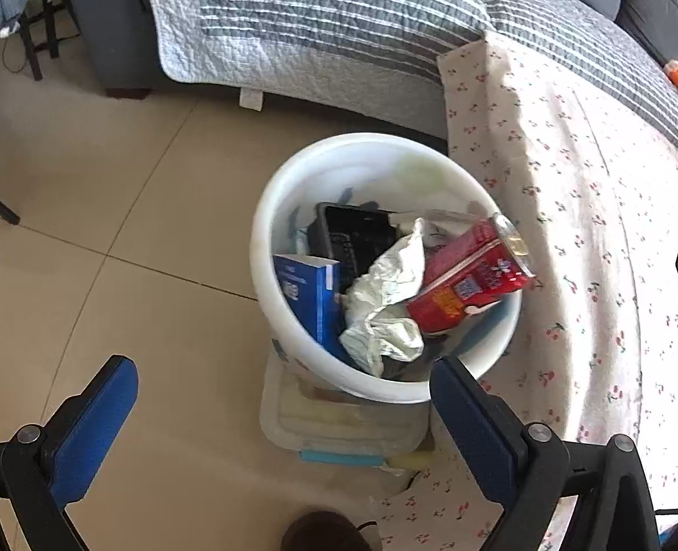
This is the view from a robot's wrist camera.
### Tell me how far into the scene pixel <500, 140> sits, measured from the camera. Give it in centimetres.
approx. 31.1cm

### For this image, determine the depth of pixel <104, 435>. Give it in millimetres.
approx. 70mm

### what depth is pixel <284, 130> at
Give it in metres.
approx. 0.669m

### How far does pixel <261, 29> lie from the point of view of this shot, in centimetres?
approx. 45.6cm

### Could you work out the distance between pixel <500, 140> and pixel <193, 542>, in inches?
approx. 24.7in

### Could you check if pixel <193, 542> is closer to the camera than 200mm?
no

